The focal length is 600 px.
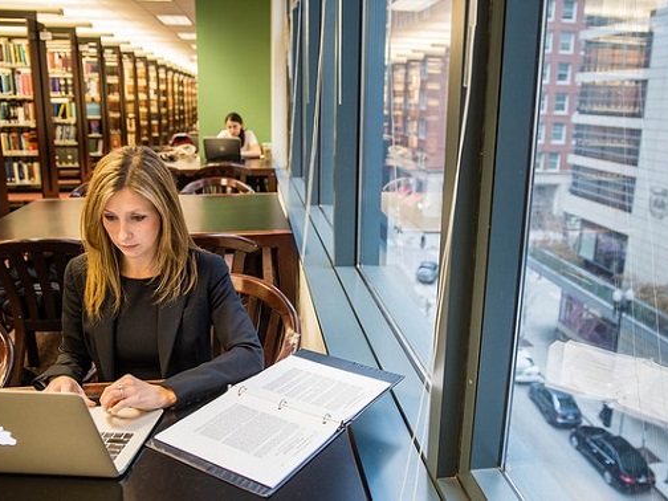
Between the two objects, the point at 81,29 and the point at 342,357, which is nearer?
the point at 342,357

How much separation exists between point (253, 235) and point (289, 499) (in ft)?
6.54

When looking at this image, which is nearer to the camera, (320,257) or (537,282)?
(537,282)

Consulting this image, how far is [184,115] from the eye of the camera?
808 inches

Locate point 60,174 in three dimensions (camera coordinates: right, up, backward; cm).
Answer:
(-399, 111, -896)

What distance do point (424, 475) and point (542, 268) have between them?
16.7 inches

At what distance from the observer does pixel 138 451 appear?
1.03 metres

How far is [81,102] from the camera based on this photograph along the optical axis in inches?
337

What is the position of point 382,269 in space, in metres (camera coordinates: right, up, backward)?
(0.20, -0.08, -2.45)

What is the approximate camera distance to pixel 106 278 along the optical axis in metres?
1.50

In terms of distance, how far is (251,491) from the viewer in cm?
90

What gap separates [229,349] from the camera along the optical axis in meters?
1.42

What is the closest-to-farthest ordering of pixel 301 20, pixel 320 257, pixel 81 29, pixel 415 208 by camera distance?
pixel 415 208, pixel 320 257, pixel 301 20, pixel 81 29

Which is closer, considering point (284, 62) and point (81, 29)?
point (284, 62)

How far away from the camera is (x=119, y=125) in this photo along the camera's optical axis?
1083 cm

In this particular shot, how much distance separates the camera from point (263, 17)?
23.2ft

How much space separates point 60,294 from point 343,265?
47.5 inches

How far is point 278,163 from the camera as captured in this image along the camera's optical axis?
618 centimetres

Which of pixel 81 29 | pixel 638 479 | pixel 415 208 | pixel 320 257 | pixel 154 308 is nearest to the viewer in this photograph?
pixel 638 479

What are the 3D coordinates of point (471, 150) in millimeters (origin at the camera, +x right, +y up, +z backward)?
(209, 152, -908)

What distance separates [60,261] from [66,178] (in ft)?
23.9

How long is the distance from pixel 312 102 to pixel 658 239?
3195 mm

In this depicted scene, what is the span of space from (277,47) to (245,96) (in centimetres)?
106
